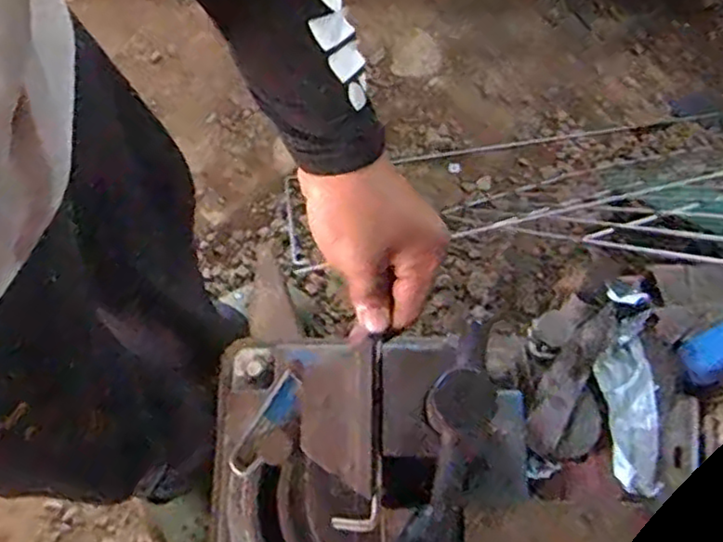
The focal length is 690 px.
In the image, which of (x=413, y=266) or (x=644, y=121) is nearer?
(x=413, y=266)

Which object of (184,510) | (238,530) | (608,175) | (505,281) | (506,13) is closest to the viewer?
(238,530)

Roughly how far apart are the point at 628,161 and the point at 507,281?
0.37 m

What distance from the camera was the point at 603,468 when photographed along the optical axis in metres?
0.60

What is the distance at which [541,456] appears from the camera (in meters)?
0.62

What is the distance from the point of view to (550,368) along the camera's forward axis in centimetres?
64.9

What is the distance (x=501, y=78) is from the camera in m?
1.40

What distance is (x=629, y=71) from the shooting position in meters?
1.41

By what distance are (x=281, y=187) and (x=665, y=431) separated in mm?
852

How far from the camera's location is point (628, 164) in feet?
4.37

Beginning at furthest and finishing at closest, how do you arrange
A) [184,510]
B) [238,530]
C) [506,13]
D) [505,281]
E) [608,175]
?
1. [506,13]
2. [608,175]
3. [505,281]
4. [184,510]
5. [238,530]

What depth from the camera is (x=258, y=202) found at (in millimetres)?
1305

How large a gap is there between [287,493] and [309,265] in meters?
0.71

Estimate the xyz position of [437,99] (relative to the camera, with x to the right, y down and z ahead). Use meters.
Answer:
(0.151, -0.343, 1.382)

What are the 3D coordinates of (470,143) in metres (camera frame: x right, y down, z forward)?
(0.215, -0.251, 1.359)

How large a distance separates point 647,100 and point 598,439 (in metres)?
0.98

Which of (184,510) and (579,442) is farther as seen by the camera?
(184,510)

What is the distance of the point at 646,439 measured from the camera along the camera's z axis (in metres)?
0.62

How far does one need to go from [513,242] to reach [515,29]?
0.51m

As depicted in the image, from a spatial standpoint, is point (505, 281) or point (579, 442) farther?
point (505, 281)

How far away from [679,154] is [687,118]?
0.09 meters

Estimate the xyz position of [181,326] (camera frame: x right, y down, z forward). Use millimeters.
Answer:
(-242, 75, 932)

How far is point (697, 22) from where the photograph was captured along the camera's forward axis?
1456 mm
